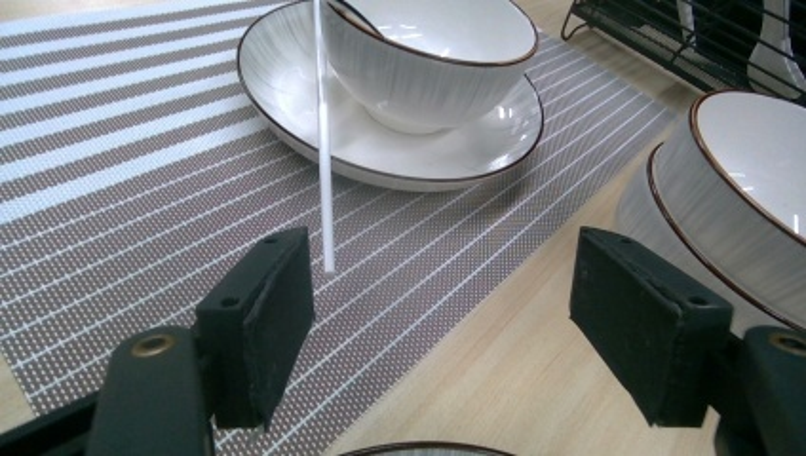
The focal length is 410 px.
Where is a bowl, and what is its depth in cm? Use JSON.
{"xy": [428, 57], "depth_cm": 17.7}
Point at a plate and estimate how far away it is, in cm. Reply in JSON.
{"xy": [451, 158], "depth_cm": 24.2}
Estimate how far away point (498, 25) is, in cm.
24.0
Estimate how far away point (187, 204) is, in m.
0.192
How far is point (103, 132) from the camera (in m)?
0.207
